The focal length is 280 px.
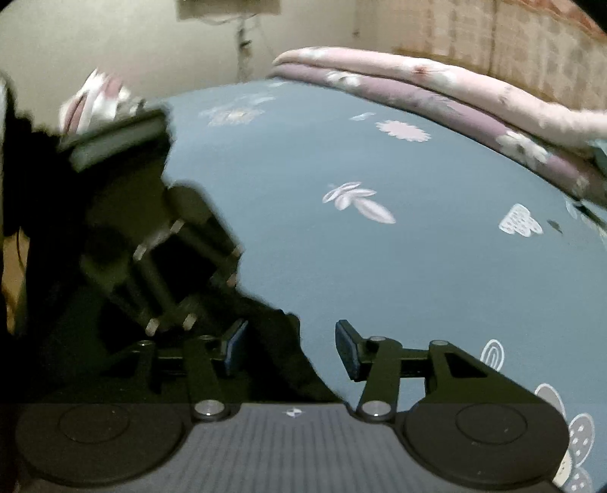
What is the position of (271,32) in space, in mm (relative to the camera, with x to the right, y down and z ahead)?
(-187, -1808, 1689)

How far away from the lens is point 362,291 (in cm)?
26.9

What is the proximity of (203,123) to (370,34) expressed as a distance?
99.84 inches

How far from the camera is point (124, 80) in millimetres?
1361

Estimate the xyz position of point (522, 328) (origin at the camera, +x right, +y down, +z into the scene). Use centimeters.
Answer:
(24.2, 7.3, 22.1)

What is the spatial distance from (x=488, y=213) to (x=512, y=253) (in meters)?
0.10

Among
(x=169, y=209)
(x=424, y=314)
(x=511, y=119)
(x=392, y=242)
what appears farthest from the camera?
(x=511, y=119)

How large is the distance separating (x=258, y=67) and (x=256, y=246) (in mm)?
2146

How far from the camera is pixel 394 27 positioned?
6.282 ft

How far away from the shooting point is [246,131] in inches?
24.30

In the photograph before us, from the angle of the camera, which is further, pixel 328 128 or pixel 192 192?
pixel 328 128

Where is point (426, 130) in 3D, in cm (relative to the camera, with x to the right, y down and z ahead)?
(36.3, -35.9, 66.0)

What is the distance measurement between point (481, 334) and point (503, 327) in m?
0.03

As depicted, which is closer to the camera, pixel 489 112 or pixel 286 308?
pixel 286 308

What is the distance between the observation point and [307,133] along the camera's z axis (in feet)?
1.96

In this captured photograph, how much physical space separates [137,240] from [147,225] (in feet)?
0.05

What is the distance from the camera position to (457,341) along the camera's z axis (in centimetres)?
22.0

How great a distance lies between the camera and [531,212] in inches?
14.85

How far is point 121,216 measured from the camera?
0.18 metres

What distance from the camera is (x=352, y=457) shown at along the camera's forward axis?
4.1 centimetres

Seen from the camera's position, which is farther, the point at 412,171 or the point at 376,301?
the point at 412,171

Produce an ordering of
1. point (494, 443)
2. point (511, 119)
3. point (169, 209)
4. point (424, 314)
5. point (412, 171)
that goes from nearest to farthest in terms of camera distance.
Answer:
1. point (494, 443)
2. point (169, 209)
3. point (424, 314)
4. point (412, 171)
5. point (511, 119)

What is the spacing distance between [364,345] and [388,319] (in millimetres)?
153
